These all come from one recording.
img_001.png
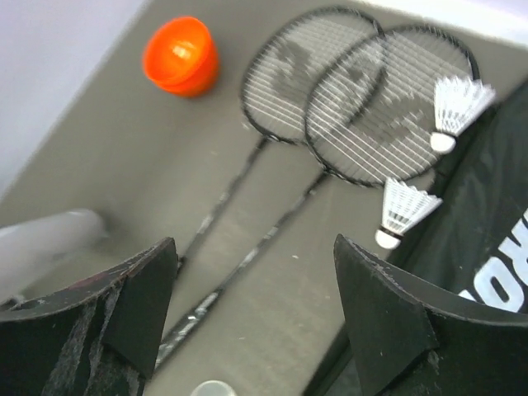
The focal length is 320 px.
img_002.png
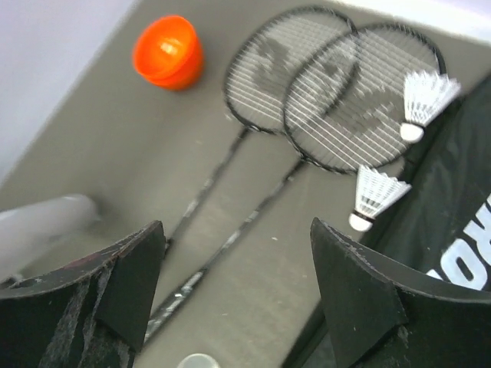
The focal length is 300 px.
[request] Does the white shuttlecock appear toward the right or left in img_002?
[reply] right
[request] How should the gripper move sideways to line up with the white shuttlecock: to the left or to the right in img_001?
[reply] right
